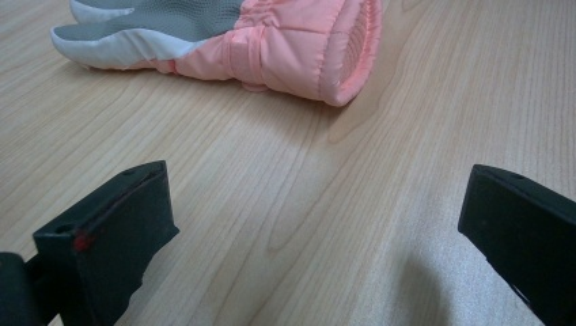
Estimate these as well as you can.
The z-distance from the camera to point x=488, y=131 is 14.0 cm.
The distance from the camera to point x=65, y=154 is 15.3 cm.
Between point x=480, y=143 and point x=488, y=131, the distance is 1.0 cm.
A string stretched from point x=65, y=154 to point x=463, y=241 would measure 19.0 cm.
